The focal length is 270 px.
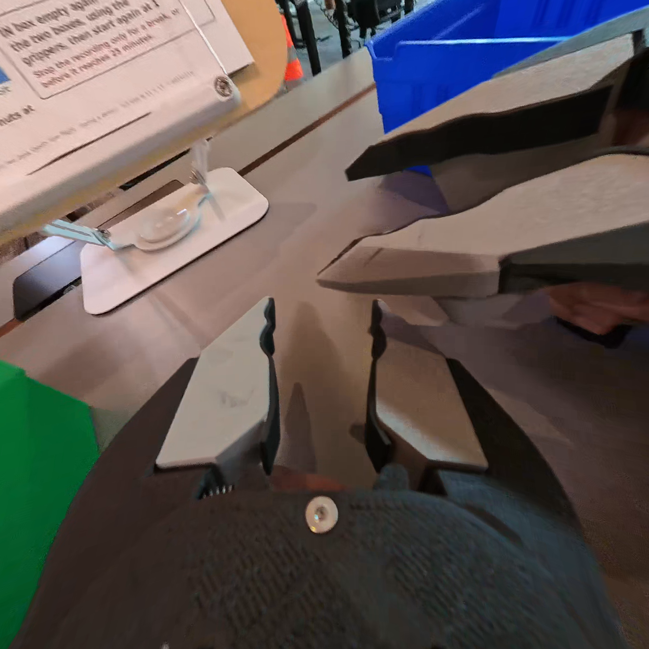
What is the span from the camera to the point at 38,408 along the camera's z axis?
0.169m

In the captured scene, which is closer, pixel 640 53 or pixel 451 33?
pixel 640 53

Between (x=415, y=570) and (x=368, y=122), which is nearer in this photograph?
(x=415, y=570)

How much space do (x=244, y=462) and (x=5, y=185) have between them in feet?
0.776

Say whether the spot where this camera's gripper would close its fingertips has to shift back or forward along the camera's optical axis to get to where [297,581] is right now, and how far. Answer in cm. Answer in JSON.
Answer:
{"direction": "back", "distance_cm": 11.0}

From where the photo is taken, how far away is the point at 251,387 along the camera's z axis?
3.17 inches

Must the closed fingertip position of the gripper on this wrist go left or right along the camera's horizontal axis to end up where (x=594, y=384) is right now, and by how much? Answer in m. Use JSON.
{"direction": "right", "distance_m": 0.144}

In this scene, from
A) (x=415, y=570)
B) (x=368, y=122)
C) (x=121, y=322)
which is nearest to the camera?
(x=415, y=570)

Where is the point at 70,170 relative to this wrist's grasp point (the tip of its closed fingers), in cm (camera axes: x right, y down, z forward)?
(-15.7, -8.1, 1.7)

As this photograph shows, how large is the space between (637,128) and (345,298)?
0.160m

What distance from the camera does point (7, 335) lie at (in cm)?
29.8

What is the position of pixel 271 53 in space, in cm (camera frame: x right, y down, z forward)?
(-4.2, -21.5, 21.6)

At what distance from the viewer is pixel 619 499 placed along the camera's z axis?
0.391 ft

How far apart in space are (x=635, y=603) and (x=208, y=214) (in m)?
0.419

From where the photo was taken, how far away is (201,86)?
0.191m

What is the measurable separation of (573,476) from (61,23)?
1.238 ft

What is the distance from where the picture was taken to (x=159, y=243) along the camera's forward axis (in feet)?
1.024

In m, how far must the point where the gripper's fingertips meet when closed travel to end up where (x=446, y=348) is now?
0.087

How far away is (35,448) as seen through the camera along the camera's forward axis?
14.8 cm

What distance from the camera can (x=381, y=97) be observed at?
24.9 cm

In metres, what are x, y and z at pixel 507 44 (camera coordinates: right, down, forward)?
(0.109, -0.167, 0.163)

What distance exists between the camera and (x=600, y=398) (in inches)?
5.54

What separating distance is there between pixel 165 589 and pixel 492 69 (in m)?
0.279

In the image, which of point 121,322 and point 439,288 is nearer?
point 439,288

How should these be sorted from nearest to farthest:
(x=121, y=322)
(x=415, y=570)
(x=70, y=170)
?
(x=415, y=570) < (x=70, y=170) < (x=121, y=322)

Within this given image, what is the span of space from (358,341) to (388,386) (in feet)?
0.366

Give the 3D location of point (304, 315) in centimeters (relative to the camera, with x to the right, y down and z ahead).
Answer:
(-1.6, -0.7, 21.7)
